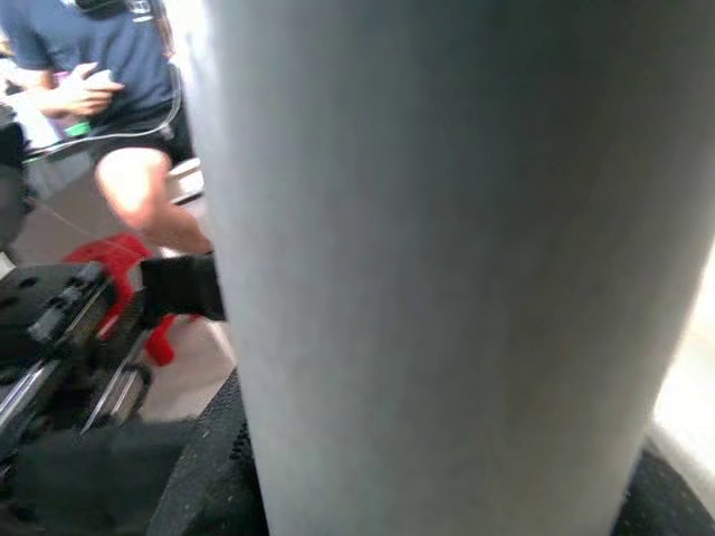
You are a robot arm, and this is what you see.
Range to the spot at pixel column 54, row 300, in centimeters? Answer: 12.4 cm
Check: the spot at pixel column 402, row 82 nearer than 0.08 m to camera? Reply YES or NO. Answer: YES
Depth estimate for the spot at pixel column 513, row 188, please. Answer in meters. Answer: 0.042 m
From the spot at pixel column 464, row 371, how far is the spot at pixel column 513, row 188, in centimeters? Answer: 2.0 cm
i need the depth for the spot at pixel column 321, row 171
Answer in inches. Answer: 1.7 in
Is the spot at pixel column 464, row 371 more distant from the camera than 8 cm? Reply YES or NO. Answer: NO
